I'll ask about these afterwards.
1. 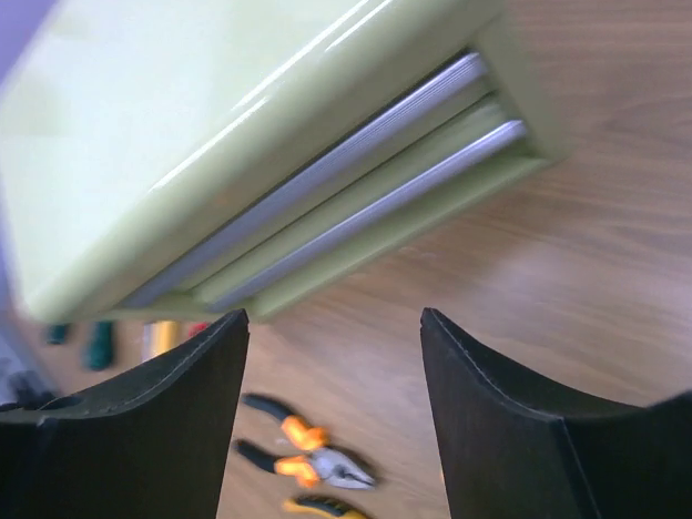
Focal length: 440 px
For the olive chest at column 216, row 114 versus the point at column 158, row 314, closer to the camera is the olive chest at column 216, row 114.
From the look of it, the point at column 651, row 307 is 9 in from the camera.
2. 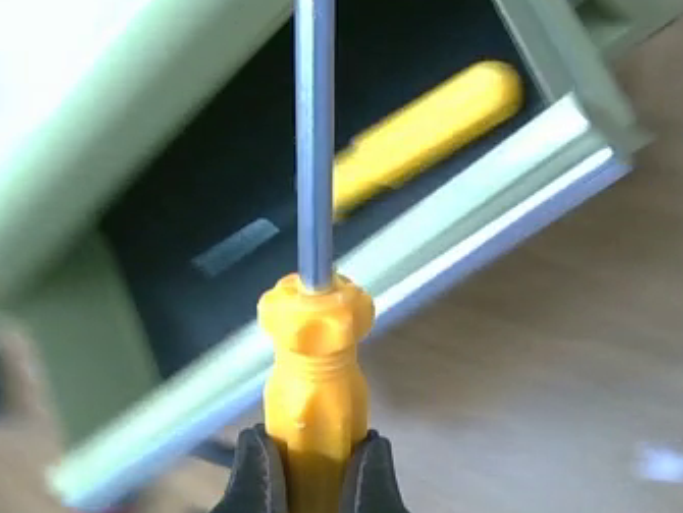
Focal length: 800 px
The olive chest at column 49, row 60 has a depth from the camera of 9 in.
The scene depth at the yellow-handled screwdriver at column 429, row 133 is 10 in.
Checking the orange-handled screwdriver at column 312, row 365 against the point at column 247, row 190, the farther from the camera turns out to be the point at column 247, row 190.
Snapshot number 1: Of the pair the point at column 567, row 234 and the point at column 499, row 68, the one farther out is the point at column 567, row 234.
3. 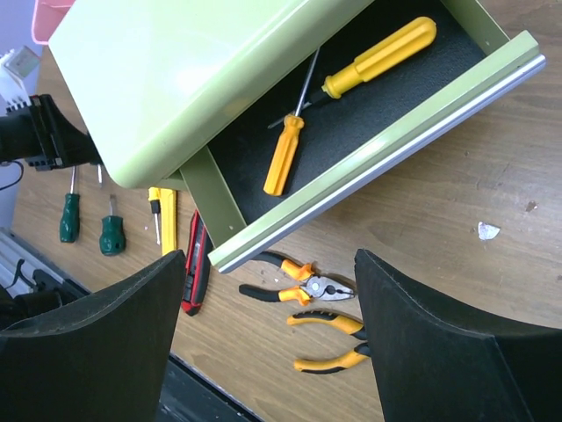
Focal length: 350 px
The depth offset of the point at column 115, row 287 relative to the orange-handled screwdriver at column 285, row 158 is -7 in.
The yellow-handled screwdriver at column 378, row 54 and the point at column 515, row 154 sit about 6 in from each other.
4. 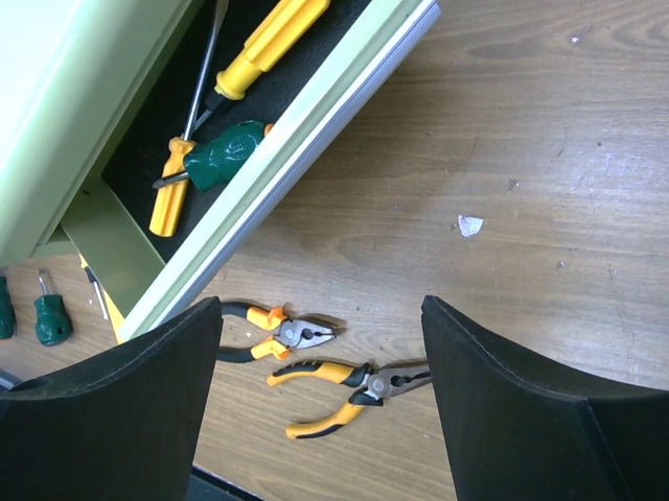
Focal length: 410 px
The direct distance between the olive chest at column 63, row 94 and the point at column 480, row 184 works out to 9 in.
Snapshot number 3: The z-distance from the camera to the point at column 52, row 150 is 18 in.
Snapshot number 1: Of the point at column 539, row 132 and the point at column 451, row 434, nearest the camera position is the point at column 451, row 434.
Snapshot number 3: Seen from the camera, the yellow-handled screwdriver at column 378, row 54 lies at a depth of 10 in.
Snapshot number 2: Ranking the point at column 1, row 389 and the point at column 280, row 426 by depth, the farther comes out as the point at column 1, row 389.
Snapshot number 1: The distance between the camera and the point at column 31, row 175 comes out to 9 in.
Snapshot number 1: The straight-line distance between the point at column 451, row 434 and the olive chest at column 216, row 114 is 5 in.
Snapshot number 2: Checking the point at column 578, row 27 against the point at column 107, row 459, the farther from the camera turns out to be the point at column 107, row 459.
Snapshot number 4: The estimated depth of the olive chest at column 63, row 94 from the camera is 7 in.
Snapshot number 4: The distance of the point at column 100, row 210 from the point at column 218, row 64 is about 5 in.
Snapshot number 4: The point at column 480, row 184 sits 11 in from the camera.
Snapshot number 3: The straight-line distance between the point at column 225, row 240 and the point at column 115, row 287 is 7 in.
